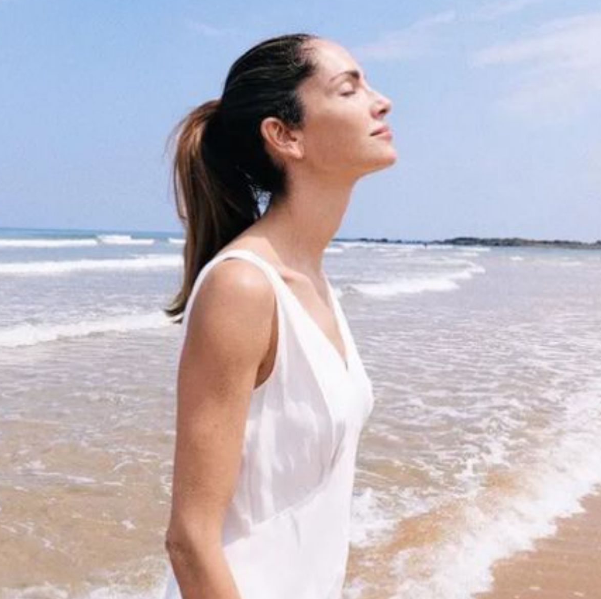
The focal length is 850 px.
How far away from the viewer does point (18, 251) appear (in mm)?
46162

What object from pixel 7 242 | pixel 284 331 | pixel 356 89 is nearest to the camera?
pixel 284 331

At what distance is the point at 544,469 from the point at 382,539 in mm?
2029

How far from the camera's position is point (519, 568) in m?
4.64

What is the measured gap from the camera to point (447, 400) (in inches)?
352

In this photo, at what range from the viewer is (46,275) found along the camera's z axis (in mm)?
27583

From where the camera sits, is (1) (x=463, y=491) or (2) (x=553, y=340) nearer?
(1) (x=463, y=491)

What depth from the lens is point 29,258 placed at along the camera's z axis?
127 ft

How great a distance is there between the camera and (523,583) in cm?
444

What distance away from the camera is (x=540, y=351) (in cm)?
1272

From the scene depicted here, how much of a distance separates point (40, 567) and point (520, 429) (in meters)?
4.67

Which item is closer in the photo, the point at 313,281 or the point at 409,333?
the point at 313,281

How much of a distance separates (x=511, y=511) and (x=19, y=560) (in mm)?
2987

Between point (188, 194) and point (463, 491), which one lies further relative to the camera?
point (463, 491)

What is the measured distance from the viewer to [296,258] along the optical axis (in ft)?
5.48

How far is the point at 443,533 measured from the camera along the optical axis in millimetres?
5054

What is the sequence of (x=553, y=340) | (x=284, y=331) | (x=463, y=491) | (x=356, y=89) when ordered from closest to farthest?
(x=284, y=331) < (x=356, y=89) < (x=463, y=491) < (x=553, y=340)

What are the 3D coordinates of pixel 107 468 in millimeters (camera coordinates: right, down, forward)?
(-1409, 1230, 6295)

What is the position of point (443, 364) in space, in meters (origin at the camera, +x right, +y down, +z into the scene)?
(1.88, 0.86, 11.25)

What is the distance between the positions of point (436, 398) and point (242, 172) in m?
7.50

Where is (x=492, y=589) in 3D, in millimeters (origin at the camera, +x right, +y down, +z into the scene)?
(975, 1471, 4362)

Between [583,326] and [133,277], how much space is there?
643 inches

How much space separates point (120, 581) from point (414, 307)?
15723mm
